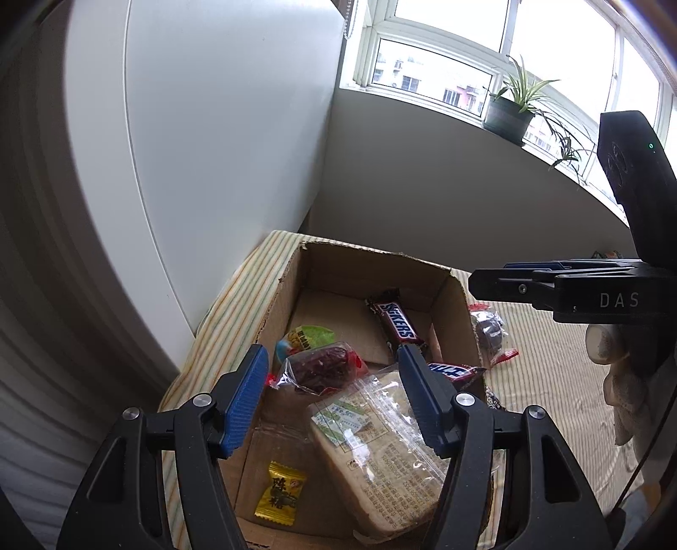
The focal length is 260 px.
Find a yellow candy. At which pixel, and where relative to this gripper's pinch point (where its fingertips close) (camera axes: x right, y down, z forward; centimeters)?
[282, 493], offset (-3.3, 10.4, -0.5)

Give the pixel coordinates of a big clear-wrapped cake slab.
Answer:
(381, 457)

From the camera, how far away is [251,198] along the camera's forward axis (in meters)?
0.277

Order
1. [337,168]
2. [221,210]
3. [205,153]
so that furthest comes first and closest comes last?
[337,168] → [221,210] → [205,153]

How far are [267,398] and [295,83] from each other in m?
0.378

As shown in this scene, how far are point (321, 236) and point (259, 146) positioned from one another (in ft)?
1.873

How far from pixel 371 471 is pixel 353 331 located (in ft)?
0.481

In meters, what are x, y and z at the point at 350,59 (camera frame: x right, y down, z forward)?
(0.048, -0.607, 0.521)

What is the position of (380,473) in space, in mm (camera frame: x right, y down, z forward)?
(25, 101, 108)

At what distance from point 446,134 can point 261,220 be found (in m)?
0.526

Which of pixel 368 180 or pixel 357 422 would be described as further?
pixel 368 180

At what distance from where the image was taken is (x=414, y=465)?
108mm

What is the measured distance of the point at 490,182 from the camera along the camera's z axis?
0.595 meters

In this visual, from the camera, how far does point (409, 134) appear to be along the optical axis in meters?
0.564

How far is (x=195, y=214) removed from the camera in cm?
17.4

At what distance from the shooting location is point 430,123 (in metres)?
0.531

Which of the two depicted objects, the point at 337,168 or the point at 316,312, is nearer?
the point at 316,312

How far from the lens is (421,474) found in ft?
0.335

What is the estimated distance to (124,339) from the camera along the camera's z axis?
163 mm
